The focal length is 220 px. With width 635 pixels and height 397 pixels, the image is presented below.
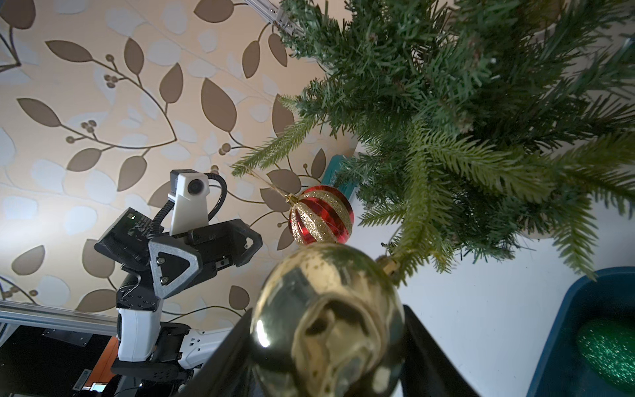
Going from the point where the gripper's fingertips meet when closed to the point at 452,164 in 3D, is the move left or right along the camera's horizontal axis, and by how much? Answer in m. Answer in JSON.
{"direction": "right", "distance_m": 0.088}

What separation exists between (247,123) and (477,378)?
80.0 cm

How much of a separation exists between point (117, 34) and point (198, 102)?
9.10 inches

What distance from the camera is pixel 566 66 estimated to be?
165mm

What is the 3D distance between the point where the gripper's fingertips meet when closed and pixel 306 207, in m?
0.146

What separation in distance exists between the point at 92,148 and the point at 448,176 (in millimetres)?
855

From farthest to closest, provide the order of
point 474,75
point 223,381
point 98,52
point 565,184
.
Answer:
point 98,52 → point 565,184 → point 474,75 → point 223,381

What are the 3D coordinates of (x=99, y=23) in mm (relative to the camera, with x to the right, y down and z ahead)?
(-580, -414, 576)

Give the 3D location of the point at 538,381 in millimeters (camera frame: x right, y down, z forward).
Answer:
(227, 183, 233)

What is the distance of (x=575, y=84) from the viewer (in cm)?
16.0

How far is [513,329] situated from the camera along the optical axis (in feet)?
0.970

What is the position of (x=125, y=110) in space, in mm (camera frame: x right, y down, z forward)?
(-555, -221, 627)

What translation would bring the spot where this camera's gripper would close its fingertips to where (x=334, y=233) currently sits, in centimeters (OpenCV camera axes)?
(1.3, -1.3, 13.9)

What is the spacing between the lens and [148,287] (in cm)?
35.9

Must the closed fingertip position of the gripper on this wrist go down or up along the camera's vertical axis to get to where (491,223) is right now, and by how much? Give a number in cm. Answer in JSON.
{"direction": "up", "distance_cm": 3.1}

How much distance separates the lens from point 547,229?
16.1 cm

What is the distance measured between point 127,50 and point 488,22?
2.748ft

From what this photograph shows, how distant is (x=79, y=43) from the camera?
0.567 metres

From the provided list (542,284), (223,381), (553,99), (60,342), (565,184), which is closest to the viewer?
(223,381)

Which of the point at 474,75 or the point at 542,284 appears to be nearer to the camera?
the point at 474,75

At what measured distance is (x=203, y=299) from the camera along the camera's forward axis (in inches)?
31.47

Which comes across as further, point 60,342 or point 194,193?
point 60,342

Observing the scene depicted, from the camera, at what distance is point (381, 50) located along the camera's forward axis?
0.488 feet

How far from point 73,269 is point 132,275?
1.602 ft

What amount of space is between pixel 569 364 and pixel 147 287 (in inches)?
22.04

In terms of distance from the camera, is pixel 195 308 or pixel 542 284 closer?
pixel 542 284

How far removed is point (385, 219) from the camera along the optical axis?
0.730 feet
